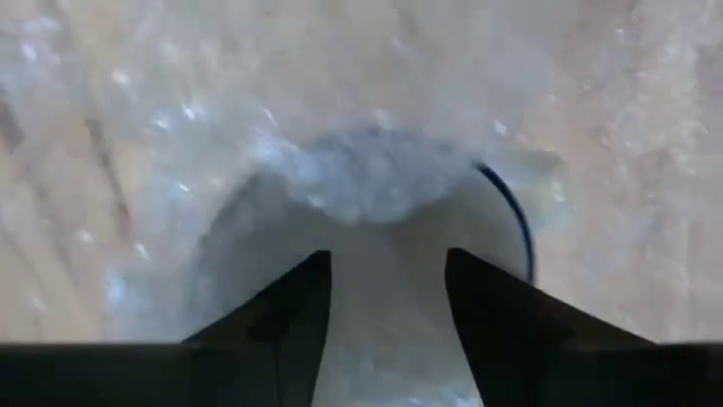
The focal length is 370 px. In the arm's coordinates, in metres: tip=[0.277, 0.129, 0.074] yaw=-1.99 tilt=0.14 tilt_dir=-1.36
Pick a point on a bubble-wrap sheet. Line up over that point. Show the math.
Bubble-wrap sheet: pixel (164, 91)
Where the gripper would land: (366, 200)
Offset right in the picture ≈ -0.089 m
Offset up in the picture ≈ 0.052 m
Picture right, in the arm's axes = (cos(yaw), sin(yaw)) = (cos(-1.99), sin(-1.99)) = (-0.407, -0.913)
Picture up, in the arm's axes = (-sin(yaw), cos(yaw)) = (0.913, -0.407)
Move = offset right * picture right + offset up * picture up = -0.089 * (-0.407, -0.913) + 0.052 * (0.913, -0.407) = (0.084, 0.060) m
Goal = tip + move = (0.277, 0.129) + (0.084, 0.060) = (0.361, 0.189) m
Length of the move = sqrt(0.084^2 + 0.060^2) = 0.103 m
Lined up to begin with (within 0.02 m)? 0.103 >= 0.02, so no
